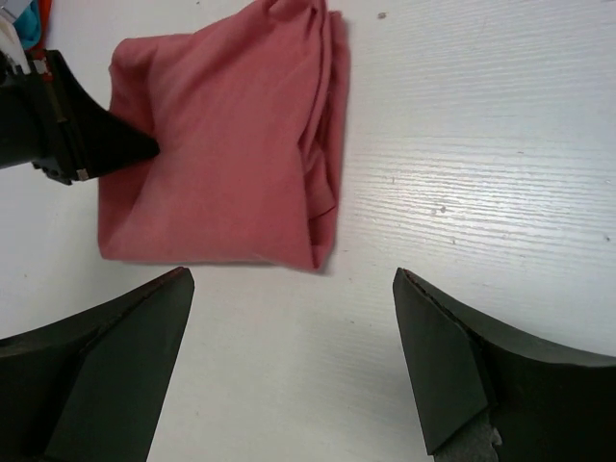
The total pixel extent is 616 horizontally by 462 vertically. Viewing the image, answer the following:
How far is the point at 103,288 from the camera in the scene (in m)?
0.41

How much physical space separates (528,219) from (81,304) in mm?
455

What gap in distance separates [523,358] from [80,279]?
0.48 meters

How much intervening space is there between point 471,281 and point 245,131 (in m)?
0.20

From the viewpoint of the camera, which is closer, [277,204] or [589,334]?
[589,334]

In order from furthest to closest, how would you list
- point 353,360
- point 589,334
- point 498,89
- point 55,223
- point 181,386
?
point 55,223, point 181,386, point 353,360, point 498,89, point 589,334

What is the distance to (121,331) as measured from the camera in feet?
0.31

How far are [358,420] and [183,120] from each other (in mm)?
291

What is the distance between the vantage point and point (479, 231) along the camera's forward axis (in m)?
0.24

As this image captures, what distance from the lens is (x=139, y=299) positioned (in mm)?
107

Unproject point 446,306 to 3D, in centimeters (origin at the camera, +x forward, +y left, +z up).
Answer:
(10.4, -3.8, -1.9)

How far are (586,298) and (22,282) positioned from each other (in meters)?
0.61

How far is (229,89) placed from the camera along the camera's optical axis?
0.32 meters

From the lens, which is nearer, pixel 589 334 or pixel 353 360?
pixel 589 334

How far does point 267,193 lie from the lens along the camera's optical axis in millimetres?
289

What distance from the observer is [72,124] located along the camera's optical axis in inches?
11.49

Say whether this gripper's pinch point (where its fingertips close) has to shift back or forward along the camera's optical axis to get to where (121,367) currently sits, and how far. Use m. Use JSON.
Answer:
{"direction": "back", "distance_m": 0.055}

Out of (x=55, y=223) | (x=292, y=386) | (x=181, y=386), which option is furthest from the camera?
(x=55, y=223)

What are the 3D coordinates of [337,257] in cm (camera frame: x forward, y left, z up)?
(28.4, -2.2, -1.6)

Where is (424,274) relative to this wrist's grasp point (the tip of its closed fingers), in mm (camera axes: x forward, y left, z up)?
(104, -85, -9)

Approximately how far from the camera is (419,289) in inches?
4.76

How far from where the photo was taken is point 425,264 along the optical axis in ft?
0.83

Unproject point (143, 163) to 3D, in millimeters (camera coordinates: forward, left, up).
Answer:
(361, 158, 71)

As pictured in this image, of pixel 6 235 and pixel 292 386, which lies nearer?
pixel 292 386

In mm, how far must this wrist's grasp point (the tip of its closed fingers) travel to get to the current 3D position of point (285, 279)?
156

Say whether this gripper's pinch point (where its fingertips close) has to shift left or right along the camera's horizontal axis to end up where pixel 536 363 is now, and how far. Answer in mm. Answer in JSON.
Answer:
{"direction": "right", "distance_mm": 44}

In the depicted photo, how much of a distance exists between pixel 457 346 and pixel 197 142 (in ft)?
0.98
